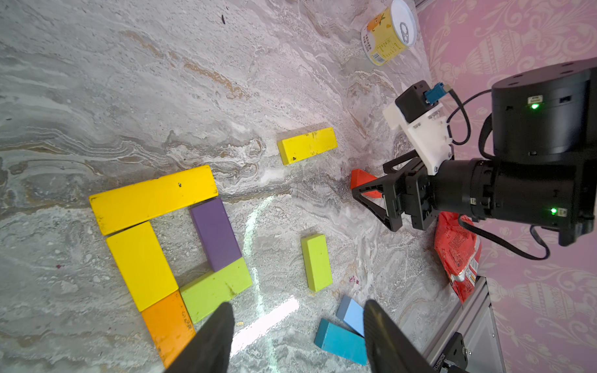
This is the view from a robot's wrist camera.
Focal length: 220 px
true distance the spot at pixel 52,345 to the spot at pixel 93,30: 0.231 metres
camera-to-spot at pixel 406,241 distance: 0.414 metres
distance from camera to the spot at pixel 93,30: 0.186 metres
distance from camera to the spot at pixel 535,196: 0.185 metres
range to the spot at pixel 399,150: 0.431 metres
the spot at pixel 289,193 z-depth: 0.278 metres
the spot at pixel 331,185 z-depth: 0.320 metres
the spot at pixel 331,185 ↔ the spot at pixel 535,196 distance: 0.204 metres
